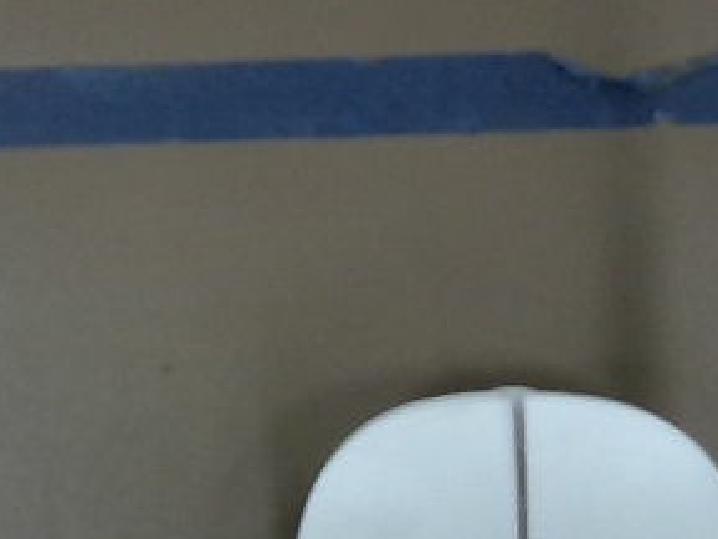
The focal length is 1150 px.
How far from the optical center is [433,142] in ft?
0.489

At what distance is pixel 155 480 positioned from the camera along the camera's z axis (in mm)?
155

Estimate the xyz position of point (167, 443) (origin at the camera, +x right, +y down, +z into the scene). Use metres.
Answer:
(-0.026, 0.023, 0.155)

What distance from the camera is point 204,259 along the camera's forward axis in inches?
5.98

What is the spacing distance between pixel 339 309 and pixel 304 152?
21 mm

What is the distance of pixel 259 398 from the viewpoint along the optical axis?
6.05 inches

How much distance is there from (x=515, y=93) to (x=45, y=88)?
6.0 cm

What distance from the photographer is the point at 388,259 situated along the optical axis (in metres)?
0.151

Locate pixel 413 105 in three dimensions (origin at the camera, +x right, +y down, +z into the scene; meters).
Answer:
(0.007, -0.021, 0.149)

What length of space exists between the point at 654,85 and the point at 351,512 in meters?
0.066

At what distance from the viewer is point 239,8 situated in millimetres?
148

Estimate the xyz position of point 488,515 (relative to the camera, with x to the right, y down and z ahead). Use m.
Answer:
(0.015, 0.029, 0.136)

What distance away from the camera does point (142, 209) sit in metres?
0.152

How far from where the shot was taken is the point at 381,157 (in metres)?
0.150

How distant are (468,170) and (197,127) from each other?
0.035 m

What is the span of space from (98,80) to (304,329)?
0.041 m

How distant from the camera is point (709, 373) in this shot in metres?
0.151

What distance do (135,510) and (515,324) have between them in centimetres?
5.7
